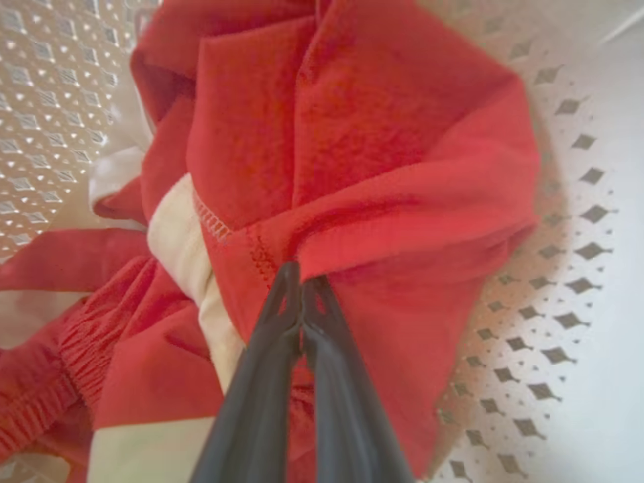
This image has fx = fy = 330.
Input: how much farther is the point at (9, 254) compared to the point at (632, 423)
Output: 5.2 cm.
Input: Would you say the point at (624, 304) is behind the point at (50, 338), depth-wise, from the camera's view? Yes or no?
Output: No.
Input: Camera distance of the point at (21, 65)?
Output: 10.0 cm.
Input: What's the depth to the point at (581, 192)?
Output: 11.0 cm.
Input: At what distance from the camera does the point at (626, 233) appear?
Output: 10.1 cm.
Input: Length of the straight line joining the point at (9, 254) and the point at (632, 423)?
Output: 23.9 cm.
